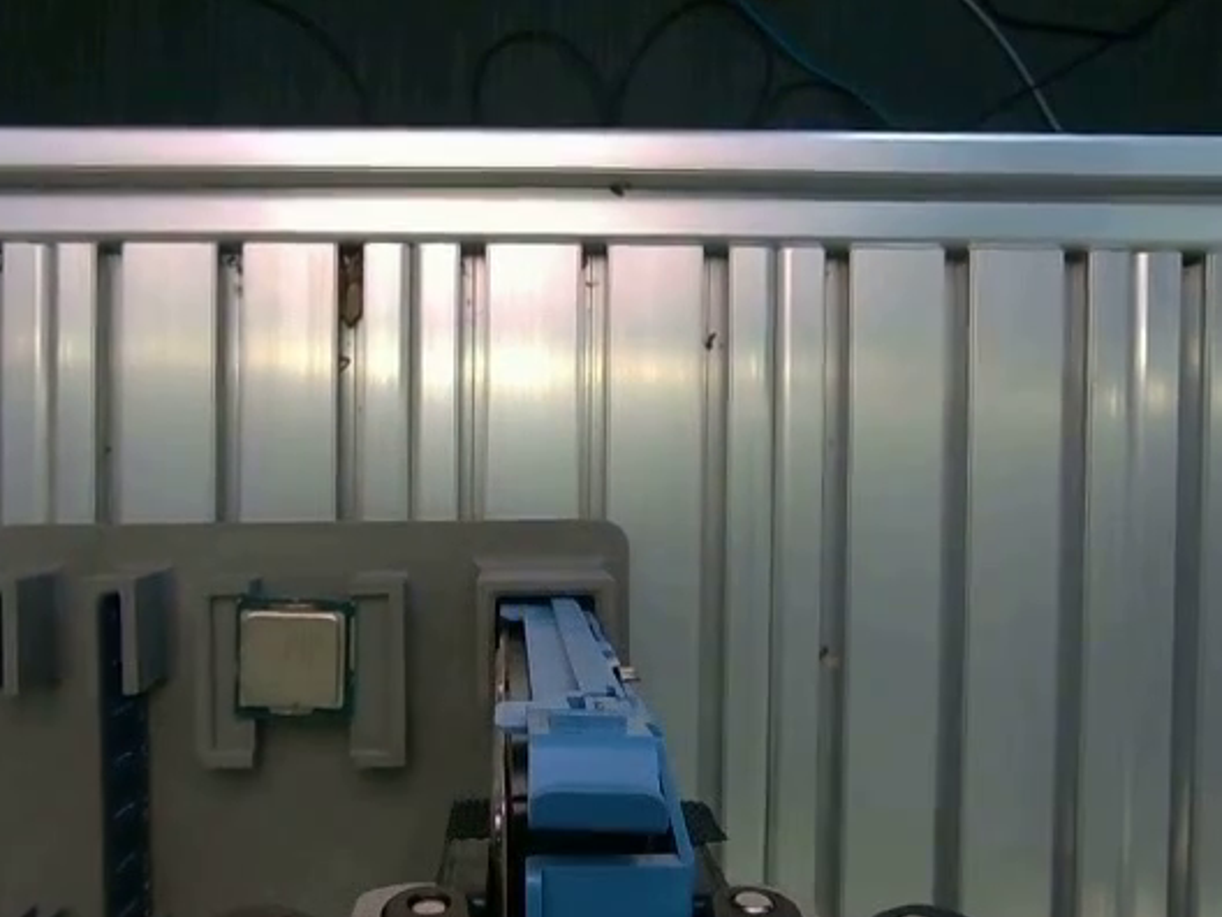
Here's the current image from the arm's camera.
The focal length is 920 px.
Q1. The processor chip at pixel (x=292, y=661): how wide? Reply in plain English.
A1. Best guess: 1.3 inches.

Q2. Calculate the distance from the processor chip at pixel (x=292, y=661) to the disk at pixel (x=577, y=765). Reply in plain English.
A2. 6.9 inches

